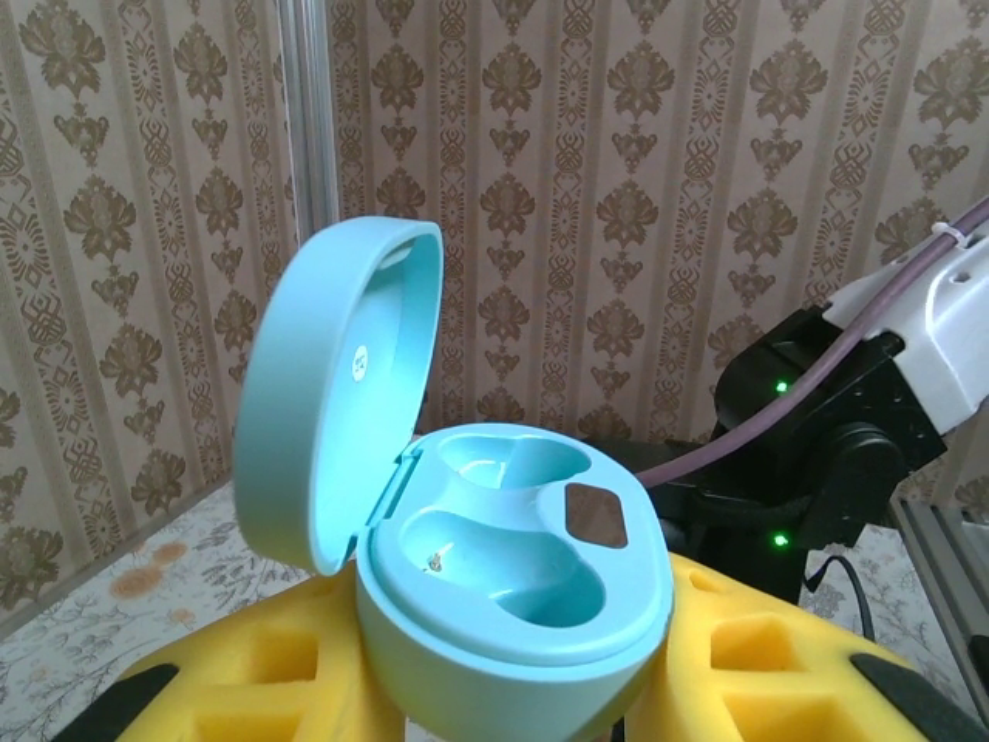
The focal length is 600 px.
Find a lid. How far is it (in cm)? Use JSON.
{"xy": [317, 432], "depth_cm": 6.5}
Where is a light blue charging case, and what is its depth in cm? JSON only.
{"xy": [536, 578], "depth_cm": 7.9}
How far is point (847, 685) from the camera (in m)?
0.06
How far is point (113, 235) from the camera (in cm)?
54.3
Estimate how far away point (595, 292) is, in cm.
71.1
